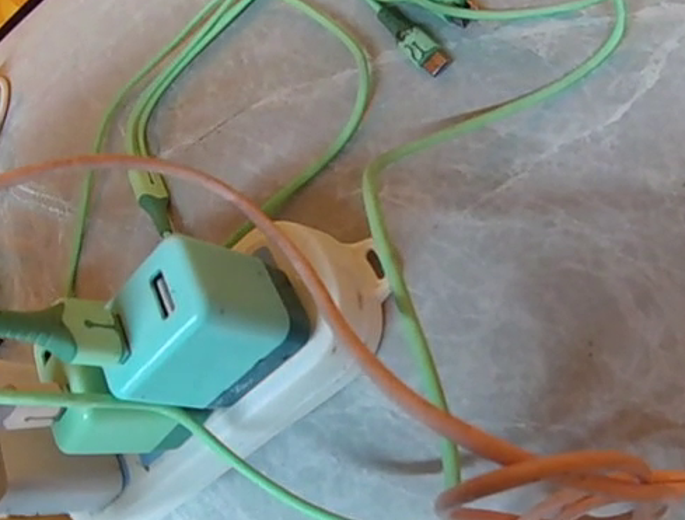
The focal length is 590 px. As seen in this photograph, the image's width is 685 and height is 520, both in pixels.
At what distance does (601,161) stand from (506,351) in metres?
0.064

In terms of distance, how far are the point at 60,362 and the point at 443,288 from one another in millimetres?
114

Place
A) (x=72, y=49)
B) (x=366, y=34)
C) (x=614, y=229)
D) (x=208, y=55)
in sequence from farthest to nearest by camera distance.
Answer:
1. (x=72, y=49)
2. (x=208, y=55)
3. (x=366, y=34)
4. (x=614, y=229)

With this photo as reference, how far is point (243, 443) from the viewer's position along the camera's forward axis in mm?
165

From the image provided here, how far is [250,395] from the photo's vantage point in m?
0.157

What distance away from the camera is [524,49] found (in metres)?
0.185

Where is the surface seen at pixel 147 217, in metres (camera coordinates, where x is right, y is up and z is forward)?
(-0.089, 0.020, 0.258)

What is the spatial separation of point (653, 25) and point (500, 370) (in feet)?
0.408

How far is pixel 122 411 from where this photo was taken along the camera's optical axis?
0.480 feet

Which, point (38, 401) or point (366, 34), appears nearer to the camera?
point (38, 401)

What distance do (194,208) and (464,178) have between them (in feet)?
0.382

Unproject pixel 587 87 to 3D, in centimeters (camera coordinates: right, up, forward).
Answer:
(7.6, 5.6, 17.0)

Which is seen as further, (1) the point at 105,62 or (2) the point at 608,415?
(1) the point at 105,62

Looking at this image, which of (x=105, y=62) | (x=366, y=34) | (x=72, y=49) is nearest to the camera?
(x=366, y=34)

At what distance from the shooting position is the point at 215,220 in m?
0.234

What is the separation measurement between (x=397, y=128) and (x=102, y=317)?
117 mm

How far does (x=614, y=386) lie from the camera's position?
146mm

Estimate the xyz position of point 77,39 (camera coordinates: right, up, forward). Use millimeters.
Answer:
(-187, 154, 355)

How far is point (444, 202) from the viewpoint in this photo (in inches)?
7.30

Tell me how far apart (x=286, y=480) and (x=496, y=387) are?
79 millimetres

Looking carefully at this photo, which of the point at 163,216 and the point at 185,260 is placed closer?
the point at 185,260

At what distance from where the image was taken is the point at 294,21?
243 millimetres

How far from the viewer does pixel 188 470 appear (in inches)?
6.98
